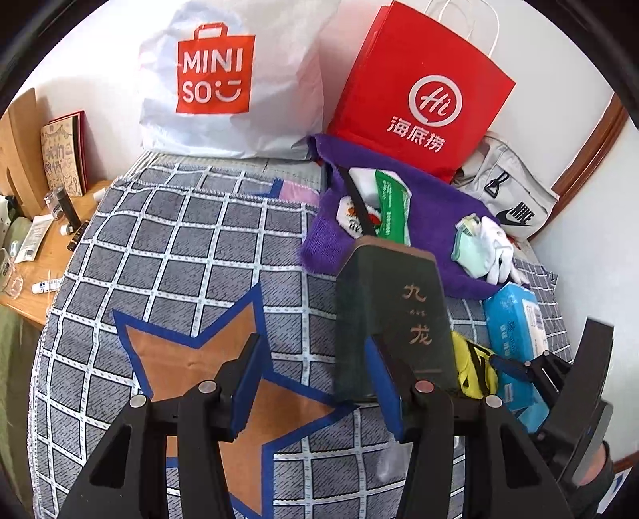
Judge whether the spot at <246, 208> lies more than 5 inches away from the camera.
yes

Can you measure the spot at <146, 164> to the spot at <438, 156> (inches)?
16.9 inches

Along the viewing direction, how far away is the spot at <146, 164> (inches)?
9.3 inches

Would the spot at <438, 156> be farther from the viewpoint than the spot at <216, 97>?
yes

